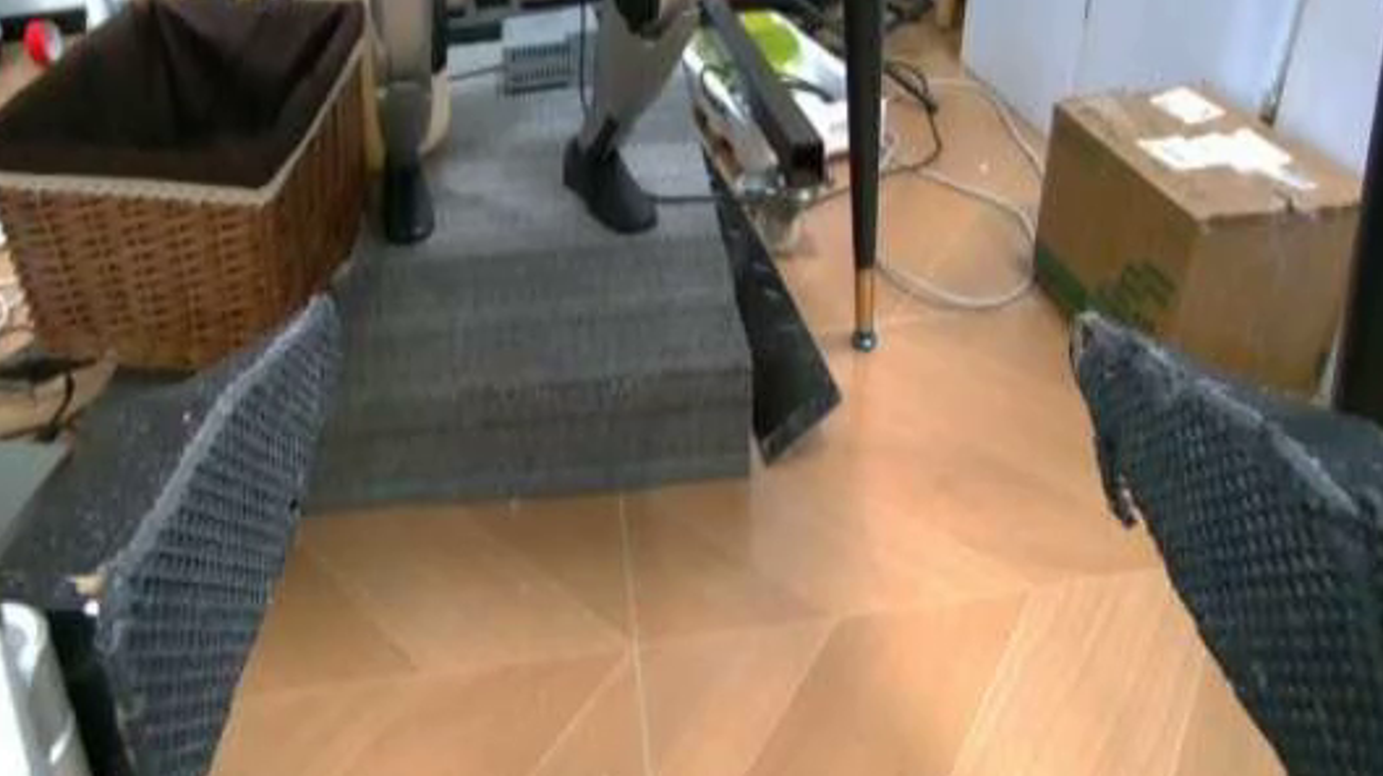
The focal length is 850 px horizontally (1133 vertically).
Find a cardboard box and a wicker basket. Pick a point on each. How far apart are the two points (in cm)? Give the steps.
Cardboard box: pixel (1198, 226), depth ≈ 92.2 cm
Wicker basket: pixel (145, 273), depth ≈ 92.7 cm
Gap in the image plane ≈ 116.4 cm
Depth gap = 92.7 - 92.2 = 0.5 cm
Straight-line distance = √(gap in the image plane² + depth gap²) = √(116.4² + 0.5²) = 116.4 cm
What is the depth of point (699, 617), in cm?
85.0
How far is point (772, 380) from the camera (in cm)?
102.3
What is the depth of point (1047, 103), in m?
1.578
